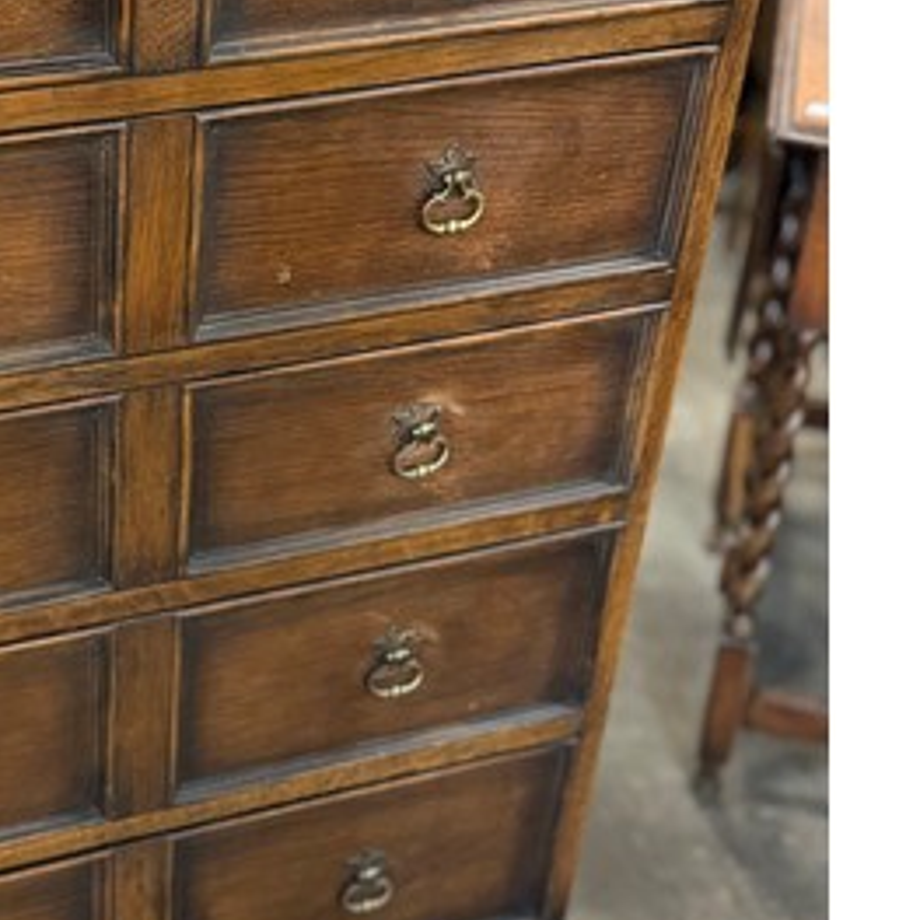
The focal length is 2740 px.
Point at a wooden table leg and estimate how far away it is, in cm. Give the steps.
Position in the image: (753, 484)
Opposite edges: (711, 785), (795, 169)
Apparent span = sqrt((795 - 711)**2 + (785 - 169)**2) = 622 px
Actual span ~ 54.3 cm
Distance = focal length * actual span / apparent span = 2740 * 54.3 / 622 = 239.2 cm
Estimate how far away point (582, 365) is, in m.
1.898
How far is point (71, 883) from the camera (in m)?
1.980
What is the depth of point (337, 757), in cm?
200.5
